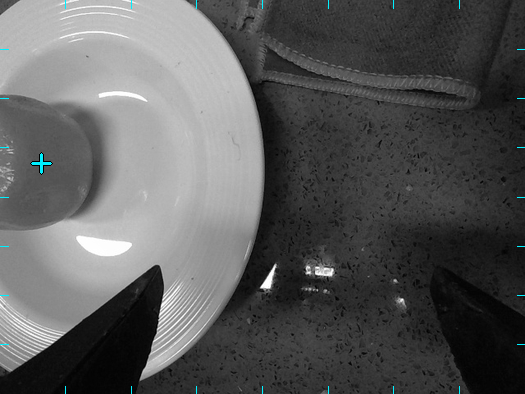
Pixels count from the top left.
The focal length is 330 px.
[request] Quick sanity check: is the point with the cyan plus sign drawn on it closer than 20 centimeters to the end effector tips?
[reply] yes
